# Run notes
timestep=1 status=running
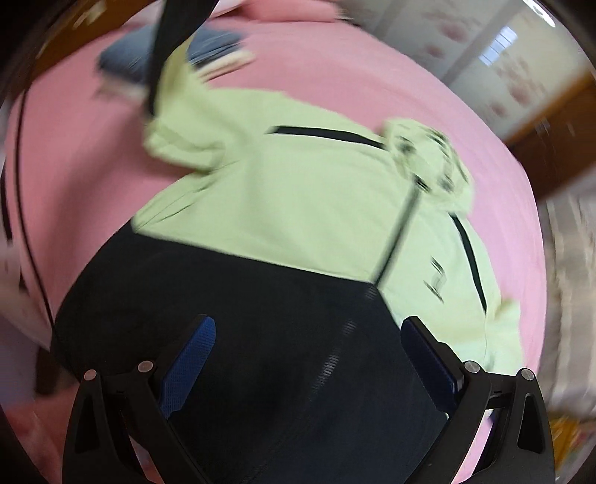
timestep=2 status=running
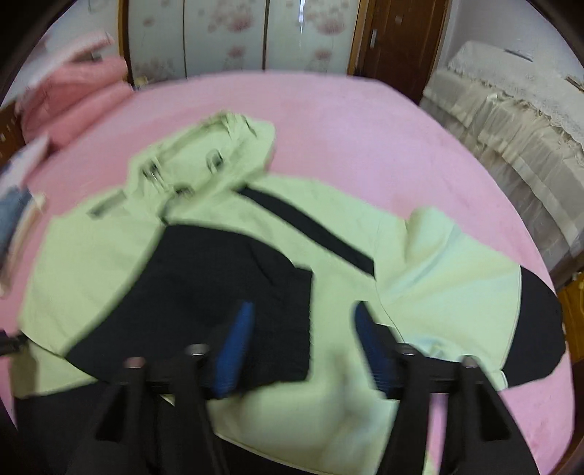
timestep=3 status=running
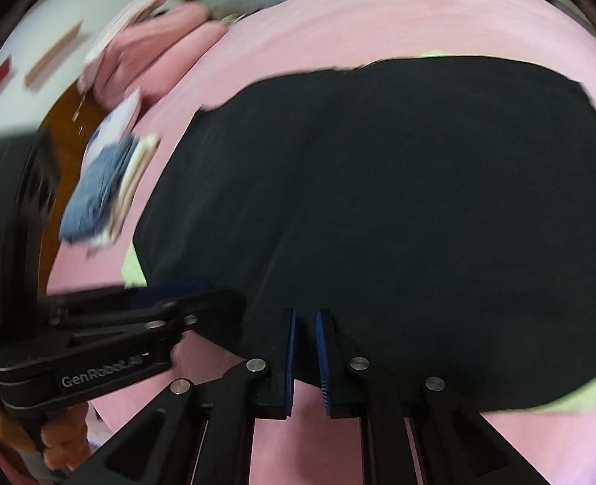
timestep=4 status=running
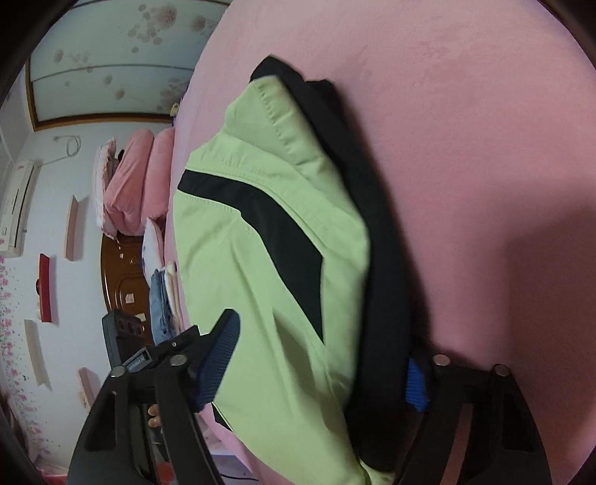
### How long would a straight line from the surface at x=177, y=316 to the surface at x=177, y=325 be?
43 millimetres or so.

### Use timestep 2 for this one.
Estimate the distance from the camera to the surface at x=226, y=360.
78 millimetres from the camera.

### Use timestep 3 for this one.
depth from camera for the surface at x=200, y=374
The depth is 205 millimetres.

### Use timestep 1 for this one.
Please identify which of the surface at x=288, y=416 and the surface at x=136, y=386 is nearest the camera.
Looks like the surface at x=136, y=386.

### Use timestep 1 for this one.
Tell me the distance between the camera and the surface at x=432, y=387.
73 millimetres.

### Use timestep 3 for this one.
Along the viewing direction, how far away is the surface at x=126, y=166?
That's 483 millimetres.

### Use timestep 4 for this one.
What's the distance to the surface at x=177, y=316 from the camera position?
Approximately 859 millimetres.

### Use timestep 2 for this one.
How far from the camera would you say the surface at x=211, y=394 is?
62 millimetres.

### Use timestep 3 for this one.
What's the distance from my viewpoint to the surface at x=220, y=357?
I'd say 199 millimetres.

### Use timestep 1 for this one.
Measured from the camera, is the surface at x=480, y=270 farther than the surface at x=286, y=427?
yes

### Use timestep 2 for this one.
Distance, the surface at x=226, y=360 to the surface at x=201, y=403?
Around 27 millimetres.

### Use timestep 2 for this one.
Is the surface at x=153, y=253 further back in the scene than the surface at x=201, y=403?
yes

